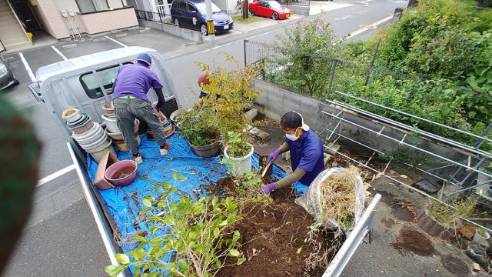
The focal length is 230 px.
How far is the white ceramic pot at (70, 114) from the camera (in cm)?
348.8
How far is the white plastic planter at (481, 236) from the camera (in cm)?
302.3
